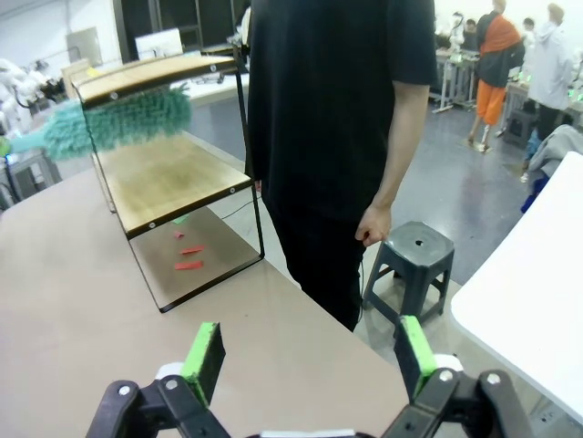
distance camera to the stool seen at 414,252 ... 1215 millimeters
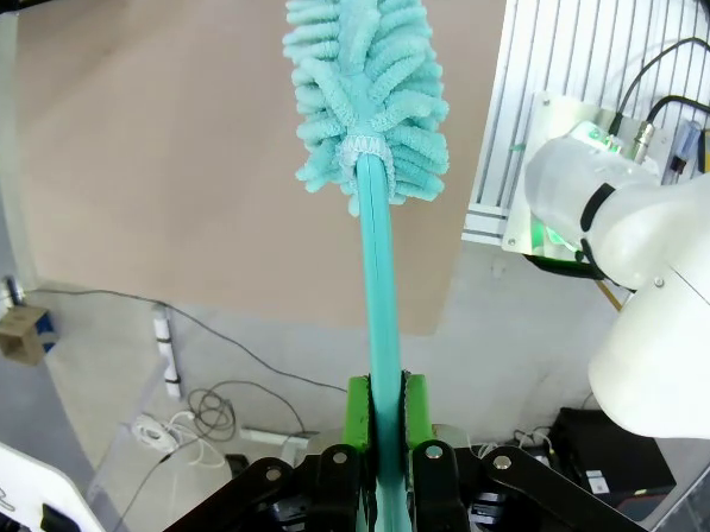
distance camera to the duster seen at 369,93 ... 141 millimeters
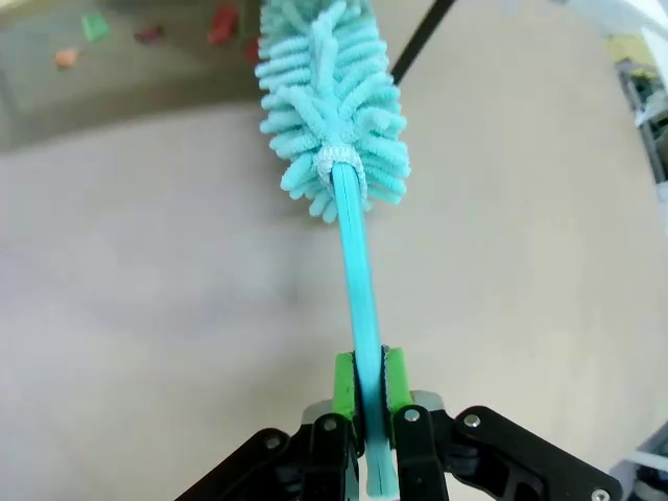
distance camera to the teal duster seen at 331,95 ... 143 millimeters
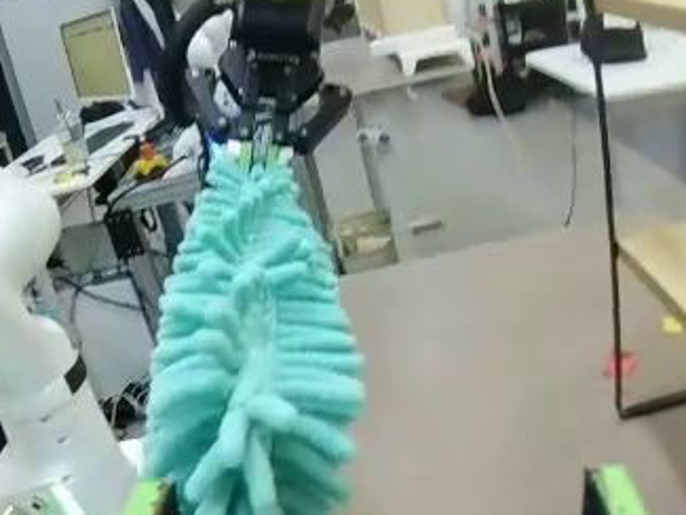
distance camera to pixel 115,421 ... 2359 millimeters
